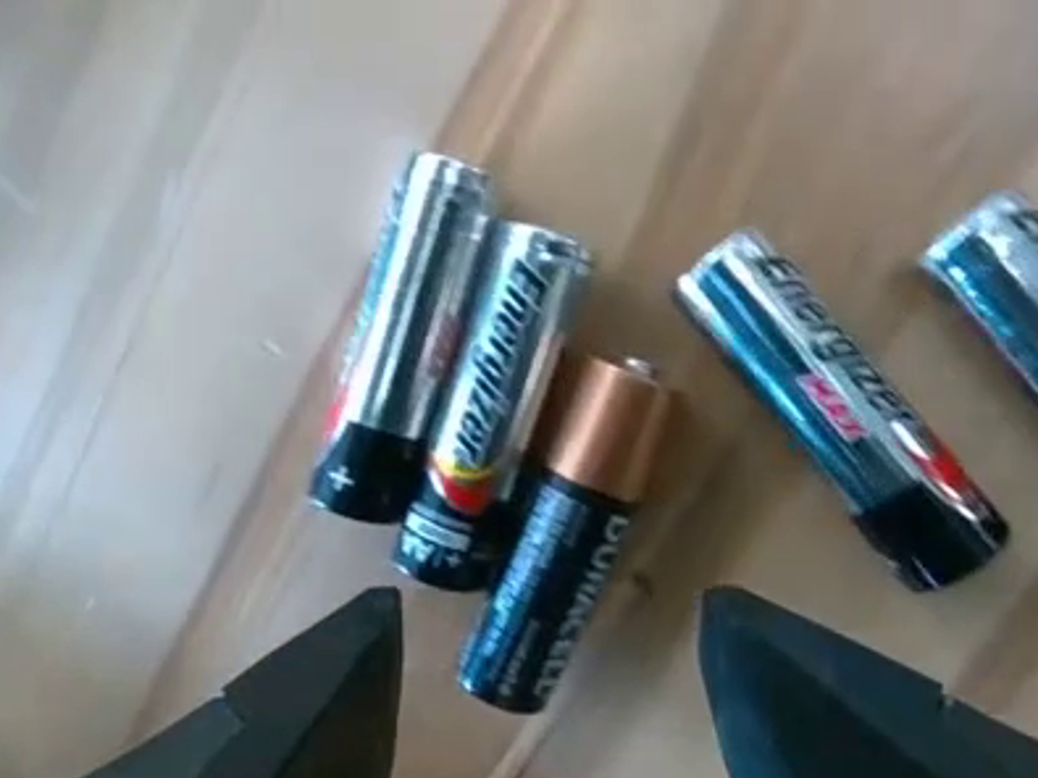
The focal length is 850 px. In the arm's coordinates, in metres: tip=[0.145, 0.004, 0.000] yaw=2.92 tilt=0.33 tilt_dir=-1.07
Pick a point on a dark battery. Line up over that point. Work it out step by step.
Dark battery: pixel (408, 332)
Going straight down, the gripper lands at: (570, 619)
Offset right in the picture: about -0.021 m
Offset up in the picture: about 0.038 m
Picture right, in the arm's axes = (cos(yaw), sin(yaw)) = (cos(2.92), sin(2.92)) = (-0.976, 0.220)
Picture up, in the arm's axes = (-sin(yaw), cos(yaw)) = (-0.220, -0.976)
Move = offset right * picture right + offset up * picture up = -0.021 * (-0.976, 0.220) + 0.038 * (-0.220, -0.976) = (0.012, -0.042) m
New position = tip + move = (0.145, 0.004) + (0.012, -0.042) = (0.157, -0.038) m
Length of the move = sqrt(0.012^2 + (-0.042)^2) = 0.044 m
Lined up to begin with (within 0.02 m)? 0.044 >= 0.02, so no
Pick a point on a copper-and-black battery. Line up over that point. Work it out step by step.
Copper-and-black battery: pixel (613, 421)
Going straight down, the gripper lands at: (570, 619)
Offset right in the picture: about 0.005 m
Offset up in the picture: about 0.026 m
Picture right, in the arm's axes = (cos(yaw), sin(yaw)) = (cos(2.92), sin(2.92)) = (-0.976, 0.220)
Picture up, in the arm's axes = (-sin(yaw), cos(yaw)) = (-0.220, -0.976)
Move = offset right * picture right + offset up * picture up = 0.005 * (-0.976, 0.220) + 0.026 * (-0.220, -0.976) = (-0.011, -0.024) m
New position = tip + move = (0.145, 0.004) + (-0.011, -0.024) = (0.134, -0.020) m
Length of the move = sqrt((-0.011)^2 + (-0.024)^2) = 0.026 m
Lined up to begin with (within 0.02 m)? 0.026 >= 0.02, so no
